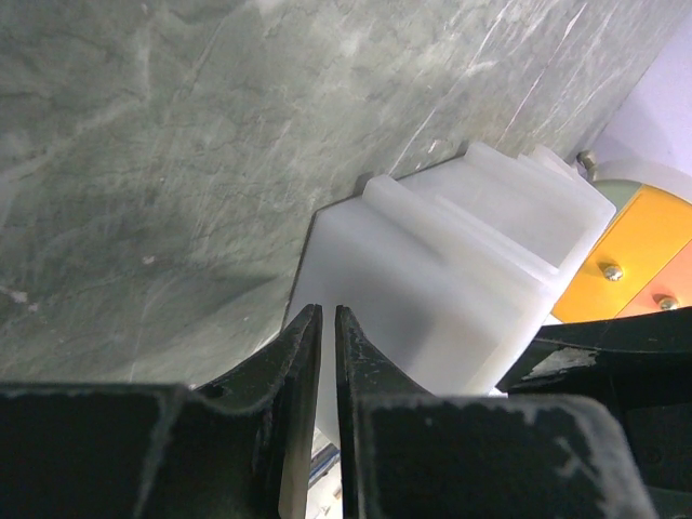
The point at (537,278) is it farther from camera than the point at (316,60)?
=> yes
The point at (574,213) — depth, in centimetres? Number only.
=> 19.7
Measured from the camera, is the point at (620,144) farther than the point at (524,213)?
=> yes
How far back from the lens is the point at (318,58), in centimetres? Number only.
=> 10.5
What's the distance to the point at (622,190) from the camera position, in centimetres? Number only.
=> 53.1
